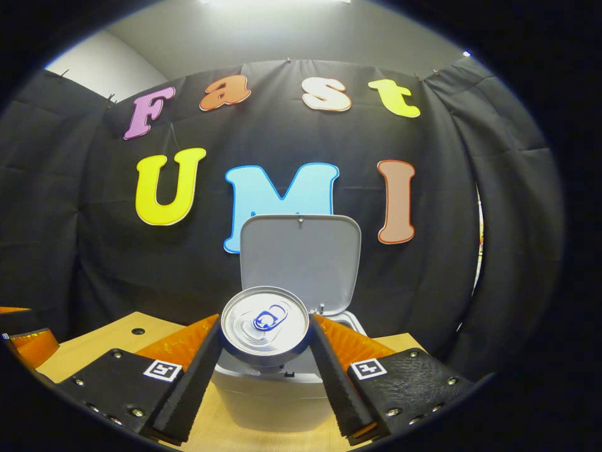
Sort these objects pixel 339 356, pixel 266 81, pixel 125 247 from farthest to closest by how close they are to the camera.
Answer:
pixel 266 81, pixel 125 247, pixel 339 356

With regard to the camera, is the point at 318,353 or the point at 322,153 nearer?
the point at 318,353

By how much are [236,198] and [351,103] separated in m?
0.567

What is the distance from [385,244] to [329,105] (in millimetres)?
562

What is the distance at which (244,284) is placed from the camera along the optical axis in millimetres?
309

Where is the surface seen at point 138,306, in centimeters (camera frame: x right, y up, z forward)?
(-63.6, -37.0, 53.6)

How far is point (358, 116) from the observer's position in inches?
22.88

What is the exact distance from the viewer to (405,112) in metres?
0.581

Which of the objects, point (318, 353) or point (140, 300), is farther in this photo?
point (140, 300)

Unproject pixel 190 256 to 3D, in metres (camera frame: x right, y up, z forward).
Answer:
(-0.346, -0.110, 0.551)

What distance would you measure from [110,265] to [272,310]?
0.858m

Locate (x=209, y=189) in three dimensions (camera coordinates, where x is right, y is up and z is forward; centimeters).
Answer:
(-28.0, 13.2, 55.9)

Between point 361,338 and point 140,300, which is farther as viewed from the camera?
point 140,300

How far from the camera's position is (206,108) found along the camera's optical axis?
575 millimetres

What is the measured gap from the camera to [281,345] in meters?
0.109

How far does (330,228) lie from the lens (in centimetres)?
29.9

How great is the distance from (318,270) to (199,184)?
0.486m

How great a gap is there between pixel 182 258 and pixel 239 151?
17.18 inches

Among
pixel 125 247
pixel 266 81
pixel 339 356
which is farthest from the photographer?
pixel 266 81

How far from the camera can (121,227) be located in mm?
528

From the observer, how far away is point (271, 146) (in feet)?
1.863

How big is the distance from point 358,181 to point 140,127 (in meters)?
0.902

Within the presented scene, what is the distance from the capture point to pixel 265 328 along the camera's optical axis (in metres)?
0.117
